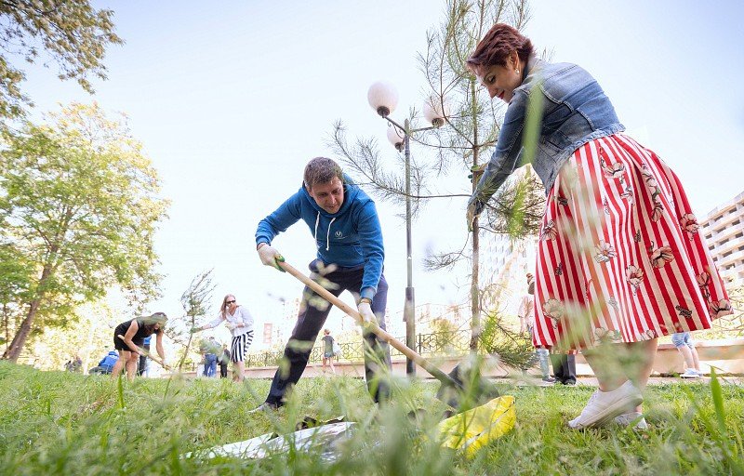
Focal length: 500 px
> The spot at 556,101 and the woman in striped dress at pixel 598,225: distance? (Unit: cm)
Roughly 54.6 centimeters
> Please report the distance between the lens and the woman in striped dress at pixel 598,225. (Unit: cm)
Roughly 170.3 centimeters
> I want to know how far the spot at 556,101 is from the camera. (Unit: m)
Roughly 1.938 meters
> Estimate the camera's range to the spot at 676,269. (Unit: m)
Roughly 1.736 meters
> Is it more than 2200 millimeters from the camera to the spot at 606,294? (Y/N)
N
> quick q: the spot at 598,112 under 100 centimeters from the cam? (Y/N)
N
